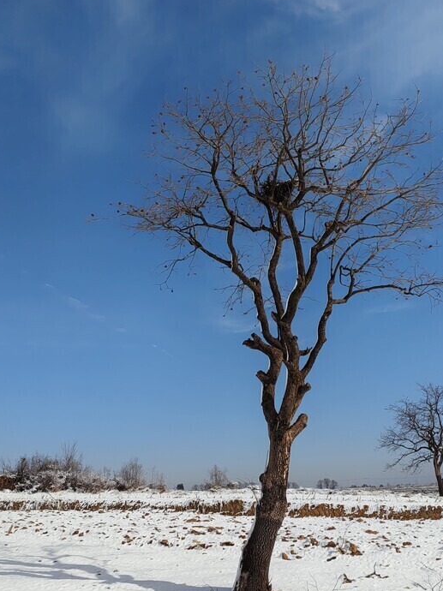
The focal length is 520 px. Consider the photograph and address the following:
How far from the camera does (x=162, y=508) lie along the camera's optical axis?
1719 centimetres

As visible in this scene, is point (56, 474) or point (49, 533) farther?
point (56, 474)

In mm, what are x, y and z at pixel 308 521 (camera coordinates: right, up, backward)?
(2106, -5418, -12016)

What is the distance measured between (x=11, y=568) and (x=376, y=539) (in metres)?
6.28

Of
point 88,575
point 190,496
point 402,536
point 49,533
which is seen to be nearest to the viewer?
point 88,575

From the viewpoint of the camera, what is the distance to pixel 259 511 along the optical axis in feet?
21.9

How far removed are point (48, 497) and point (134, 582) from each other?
17.5 m

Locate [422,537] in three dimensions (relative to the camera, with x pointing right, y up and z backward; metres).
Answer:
(3.89, -4.69, -9.50)

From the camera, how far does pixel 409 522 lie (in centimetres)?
1180

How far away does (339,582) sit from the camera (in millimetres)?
6993

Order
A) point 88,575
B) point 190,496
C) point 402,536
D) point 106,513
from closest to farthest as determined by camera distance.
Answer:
point 88,575
point 402,536
point 106,513
point 190,496

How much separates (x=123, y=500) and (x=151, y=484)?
1298 centimetres

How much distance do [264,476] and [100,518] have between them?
875 centimetres

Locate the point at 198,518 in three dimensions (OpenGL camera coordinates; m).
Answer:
(-0.59, -5.74, -13.10)

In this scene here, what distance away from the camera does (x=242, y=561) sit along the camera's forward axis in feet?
21.3

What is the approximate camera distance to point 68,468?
1175 inches

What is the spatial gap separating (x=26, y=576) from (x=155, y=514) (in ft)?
25.5

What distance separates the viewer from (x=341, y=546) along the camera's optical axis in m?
8.80

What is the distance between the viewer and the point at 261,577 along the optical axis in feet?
20.8

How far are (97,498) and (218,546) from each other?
1400 cm

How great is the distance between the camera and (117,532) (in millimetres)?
11320

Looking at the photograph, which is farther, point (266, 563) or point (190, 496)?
point (190, 496)

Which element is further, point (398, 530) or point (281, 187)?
point (398, 530)
